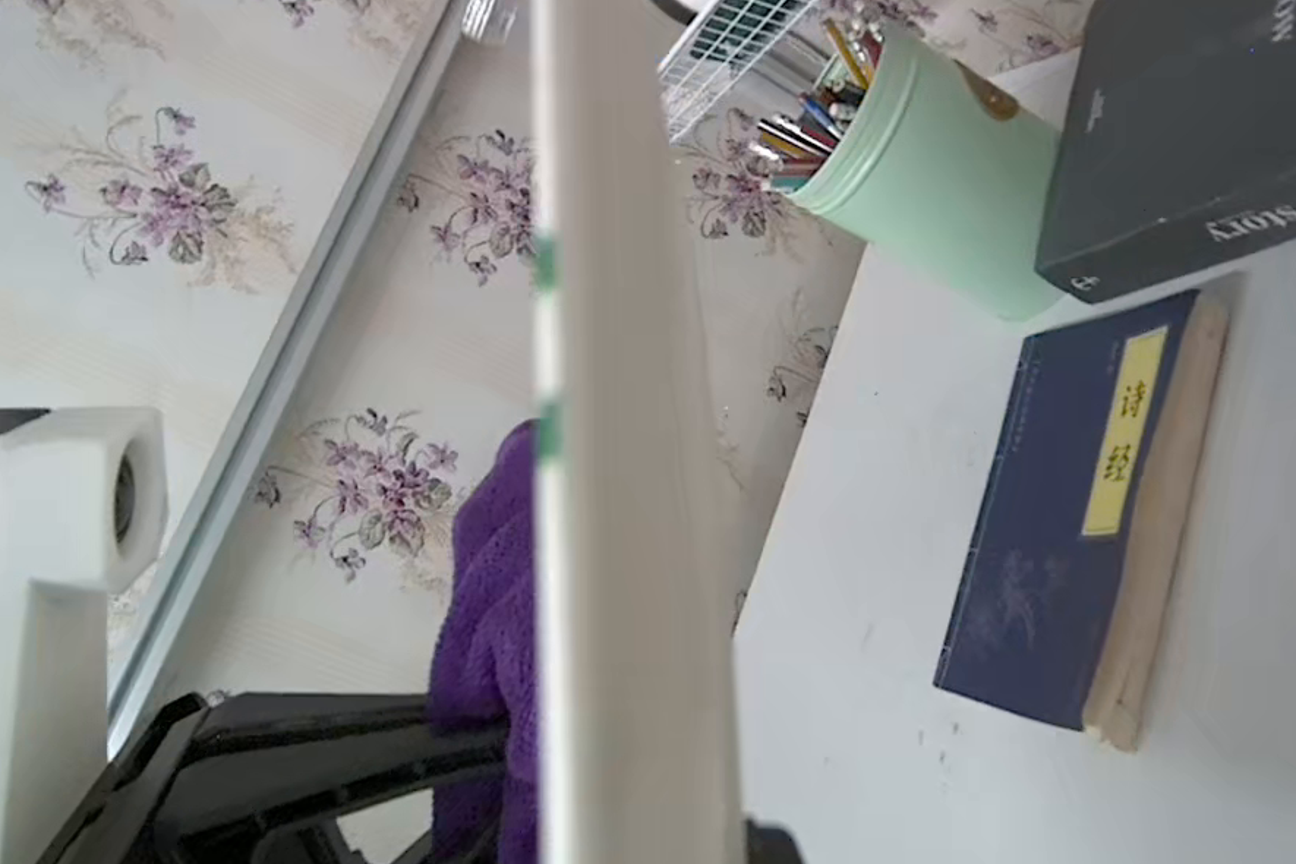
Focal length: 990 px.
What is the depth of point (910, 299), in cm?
72.8
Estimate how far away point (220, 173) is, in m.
0.731
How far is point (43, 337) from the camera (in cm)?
68.2
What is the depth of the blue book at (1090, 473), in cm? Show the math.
Physical size: about 18.6 cm
Edges: (1033, 719), (1130, 308)
Size in the image = sqrt((1130 - 1033)^2 + (719 - 308)^2) = 422 px
Depth = focal length * physical size / size in the image = 990 * 18.6 / 422 = 43.6 cm
